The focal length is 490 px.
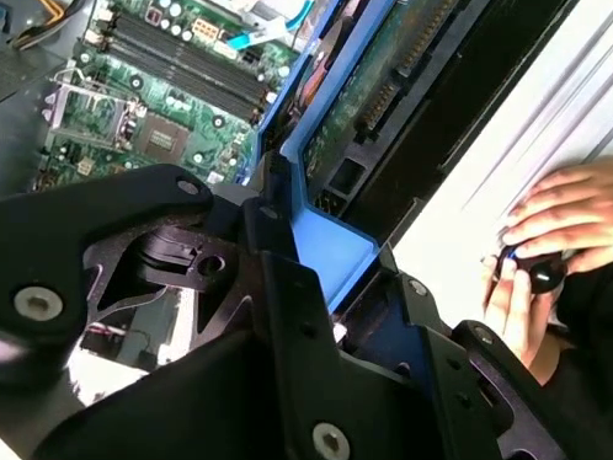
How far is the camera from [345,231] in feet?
0.437

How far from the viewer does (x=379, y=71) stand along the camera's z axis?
0.436ft

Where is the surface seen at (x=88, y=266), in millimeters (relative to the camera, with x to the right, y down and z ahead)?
(-38, 6, 83)

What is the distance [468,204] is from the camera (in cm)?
50.4

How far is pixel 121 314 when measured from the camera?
0.375m

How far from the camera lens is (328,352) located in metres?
0.081

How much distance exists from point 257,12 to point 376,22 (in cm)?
27.6

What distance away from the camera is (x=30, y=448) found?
5.9cm

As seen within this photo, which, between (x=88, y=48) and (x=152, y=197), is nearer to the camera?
(x=152, y=197)

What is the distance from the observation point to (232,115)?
421mm

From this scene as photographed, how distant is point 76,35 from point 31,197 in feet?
1.216

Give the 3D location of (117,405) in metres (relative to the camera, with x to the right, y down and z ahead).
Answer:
(-0.025, 0.023, 0.062)

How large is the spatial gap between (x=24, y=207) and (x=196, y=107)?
355 millimetres

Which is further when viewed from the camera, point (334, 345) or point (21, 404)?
point (334, 345)

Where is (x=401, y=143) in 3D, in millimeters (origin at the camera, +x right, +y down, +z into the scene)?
(26, -24, 134)

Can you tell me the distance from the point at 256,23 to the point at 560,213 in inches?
12.76

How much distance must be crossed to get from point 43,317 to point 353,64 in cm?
11.8

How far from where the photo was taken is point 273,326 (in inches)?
3.15

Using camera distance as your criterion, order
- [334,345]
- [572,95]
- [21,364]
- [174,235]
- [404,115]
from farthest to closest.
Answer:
[572,95] → [404,115] → [174,235] → [334,345] → [21,364]

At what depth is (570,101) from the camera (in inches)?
17.90

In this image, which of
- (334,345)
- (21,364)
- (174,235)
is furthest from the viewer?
(174,235)

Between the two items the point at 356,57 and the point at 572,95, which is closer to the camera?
the point at 356,57

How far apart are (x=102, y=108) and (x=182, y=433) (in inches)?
15.88
